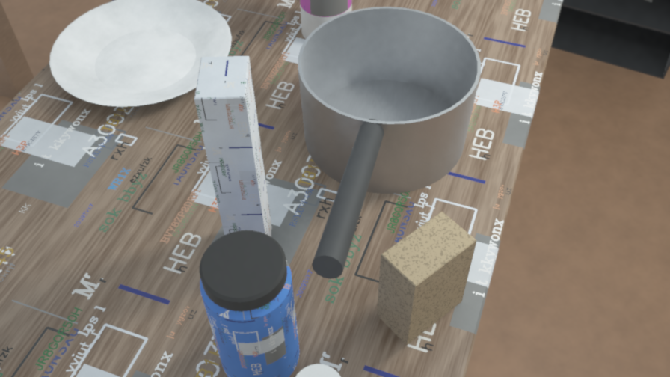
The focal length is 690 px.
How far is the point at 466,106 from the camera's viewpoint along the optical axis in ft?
2.02

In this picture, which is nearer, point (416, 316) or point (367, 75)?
point (416, 316)

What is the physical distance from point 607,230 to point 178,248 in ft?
4.10

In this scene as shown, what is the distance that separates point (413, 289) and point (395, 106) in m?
0.29

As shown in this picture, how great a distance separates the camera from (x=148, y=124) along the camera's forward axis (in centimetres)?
72.4

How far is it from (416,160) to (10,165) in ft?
1.32

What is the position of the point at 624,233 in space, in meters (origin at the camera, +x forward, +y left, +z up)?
(1.591, -0.670, -0.105)

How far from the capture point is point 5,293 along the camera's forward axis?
59.0 centimetres

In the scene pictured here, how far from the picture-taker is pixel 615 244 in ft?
5.16

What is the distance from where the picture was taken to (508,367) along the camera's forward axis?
1.38 meters

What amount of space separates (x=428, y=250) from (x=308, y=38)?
0.26 m

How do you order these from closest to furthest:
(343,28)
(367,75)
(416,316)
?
(416,316) → (343,28) → (367,75)

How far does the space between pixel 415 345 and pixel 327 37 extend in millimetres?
318

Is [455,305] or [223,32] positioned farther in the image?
[223,32]

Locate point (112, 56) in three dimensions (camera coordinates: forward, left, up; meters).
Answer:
(0.792, 0.256, 0.152)

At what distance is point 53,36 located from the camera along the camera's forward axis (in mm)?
2102

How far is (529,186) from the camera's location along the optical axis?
1.69 metres

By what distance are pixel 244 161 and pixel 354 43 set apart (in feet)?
0.88

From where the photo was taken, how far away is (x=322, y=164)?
2.195 ft

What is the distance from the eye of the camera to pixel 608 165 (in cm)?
173.0

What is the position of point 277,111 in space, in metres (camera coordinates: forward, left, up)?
(0.734, 0.061, 0.082)

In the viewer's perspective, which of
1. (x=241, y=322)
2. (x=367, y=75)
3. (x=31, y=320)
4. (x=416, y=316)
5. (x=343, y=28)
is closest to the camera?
(x=241, y=322)

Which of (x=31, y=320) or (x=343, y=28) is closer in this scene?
(x=31, y=320)
